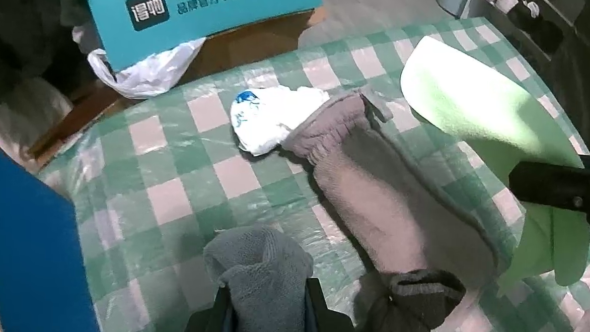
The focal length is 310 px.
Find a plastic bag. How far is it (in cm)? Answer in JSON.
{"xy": [158, 72], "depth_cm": 37.9}
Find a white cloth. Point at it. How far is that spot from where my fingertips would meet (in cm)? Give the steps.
Where the fingertips would meet: pixel (266, 286), depth ≈ 13.1 cm
White cloth: pixel (265, 115), depth ≈ 22.4 cm
Forward = object depth − fingertip depth = 22.4 − 13.1 = 9.3 cm
Right of the fingertips ≈ -0.2 cm
Down from the fingertips ≈ -10.2 cm
Total distance = √(forward² + right² + down²) = √(9.3² + (-0.2)² + (-10.2)²) = 13.8 cm
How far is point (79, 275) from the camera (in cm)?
20.8
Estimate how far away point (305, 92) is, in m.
0.244
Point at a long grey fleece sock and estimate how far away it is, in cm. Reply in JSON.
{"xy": [265, 267], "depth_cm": 10.2}
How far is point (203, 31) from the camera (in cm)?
38.3
